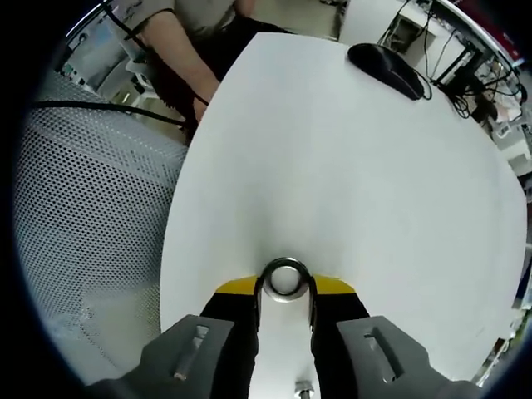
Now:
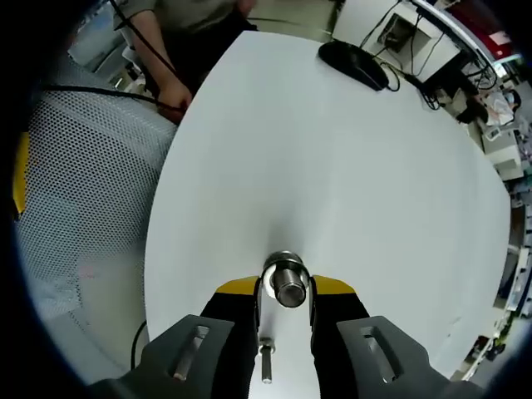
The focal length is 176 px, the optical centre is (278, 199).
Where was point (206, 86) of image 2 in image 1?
[220, 93]
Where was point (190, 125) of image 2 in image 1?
[203, 146]
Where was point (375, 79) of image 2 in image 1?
[412, 86]
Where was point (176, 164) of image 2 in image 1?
[189, 196]
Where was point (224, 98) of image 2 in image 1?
[243, 110]
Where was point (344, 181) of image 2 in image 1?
[394, 211]
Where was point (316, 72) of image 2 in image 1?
[344, 77]
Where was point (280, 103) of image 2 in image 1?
[315, 116]
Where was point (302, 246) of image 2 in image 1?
hidden
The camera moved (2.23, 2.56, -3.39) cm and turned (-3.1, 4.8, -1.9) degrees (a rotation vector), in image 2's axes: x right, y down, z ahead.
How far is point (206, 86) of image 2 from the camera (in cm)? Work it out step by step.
Same point in image 1: (220, 93)
Lens distortion: too large to triangulate
Estimated depth ~ 18.0 cm
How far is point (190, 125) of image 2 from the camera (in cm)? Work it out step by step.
Same point in image 1: (203, 146)
Lens distortion: too large to triangulate
Estimated depth ~ 17.2 cm
